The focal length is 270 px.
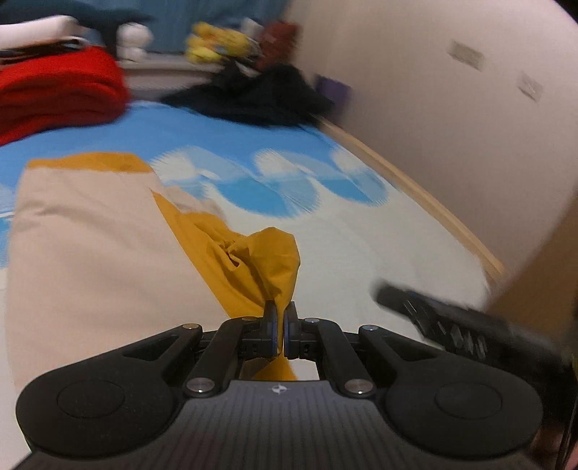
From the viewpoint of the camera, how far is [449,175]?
997mm

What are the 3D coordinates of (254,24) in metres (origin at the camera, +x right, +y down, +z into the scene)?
(-0.194, -1.500, 1.382)

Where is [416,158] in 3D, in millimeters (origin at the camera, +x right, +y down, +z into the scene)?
(644, -399, 1123)

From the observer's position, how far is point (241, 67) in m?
1.097

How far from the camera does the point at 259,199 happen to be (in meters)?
0.571

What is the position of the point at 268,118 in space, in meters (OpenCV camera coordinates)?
(-0.051, -0.458, 0.916)

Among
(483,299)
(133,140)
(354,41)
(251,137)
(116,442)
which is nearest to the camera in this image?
(116,442)

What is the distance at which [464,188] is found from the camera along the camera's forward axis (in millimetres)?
949

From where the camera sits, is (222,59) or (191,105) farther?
(222,59)

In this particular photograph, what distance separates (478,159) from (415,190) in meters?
0.413

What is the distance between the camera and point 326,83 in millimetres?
1271

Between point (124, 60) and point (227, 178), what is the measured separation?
1012mm

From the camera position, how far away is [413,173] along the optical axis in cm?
115.4

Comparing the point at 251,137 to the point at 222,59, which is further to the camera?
the point at 222,59

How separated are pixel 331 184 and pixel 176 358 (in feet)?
2.322

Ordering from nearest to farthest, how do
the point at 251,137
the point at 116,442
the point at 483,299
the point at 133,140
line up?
the point at 116,442 → the point at 483,299 → the point at 133,140 → the point at 251,137

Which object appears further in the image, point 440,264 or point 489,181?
point 489,181

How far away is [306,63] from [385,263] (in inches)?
54.48

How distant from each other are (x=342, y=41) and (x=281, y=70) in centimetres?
71.9

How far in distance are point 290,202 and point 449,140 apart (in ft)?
2.912

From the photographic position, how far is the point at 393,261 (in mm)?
536

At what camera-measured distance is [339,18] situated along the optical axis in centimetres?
119.4

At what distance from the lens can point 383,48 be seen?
1.072 m
